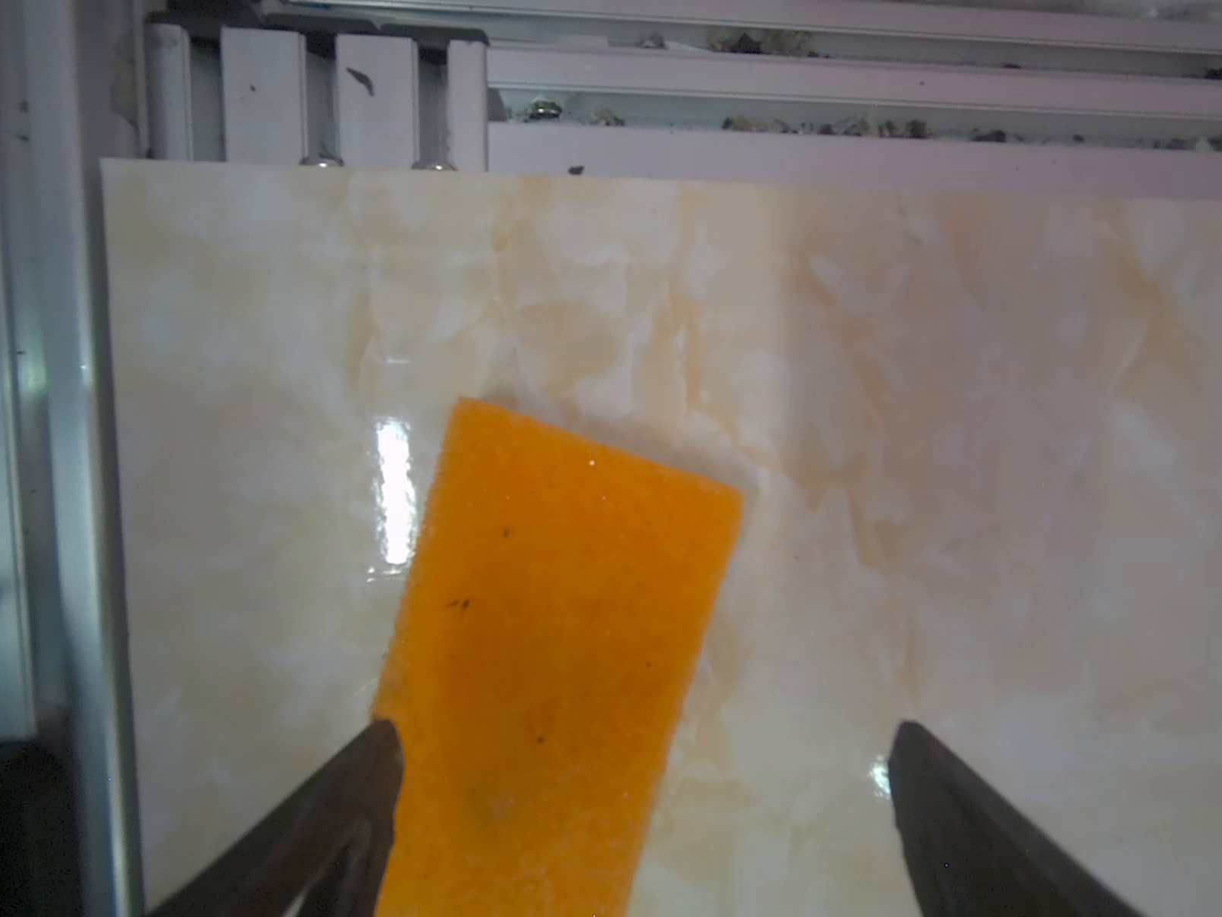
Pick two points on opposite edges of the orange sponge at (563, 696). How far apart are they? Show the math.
Actual span ≈ 6.6 cm
Edge pixels: (390, 648), (674, 727)
Span in the image = sqrt((674 - 390)^2 + (727 - 648)^2) = 295 px
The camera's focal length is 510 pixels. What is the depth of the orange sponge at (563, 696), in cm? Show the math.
Depth = focal length * actual span / span in the image = 510 * 6.6 / 295 = 11.4 cm
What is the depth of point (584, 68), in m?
0.142
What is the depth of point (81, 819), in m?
0.128
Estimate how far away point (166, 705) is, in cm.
13.0
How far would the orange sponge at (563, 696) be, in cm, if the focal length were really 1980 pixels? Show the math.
Depth = focal length * actual span / span in the image = 1980 * 6.6 / 295 = 44.3 cm
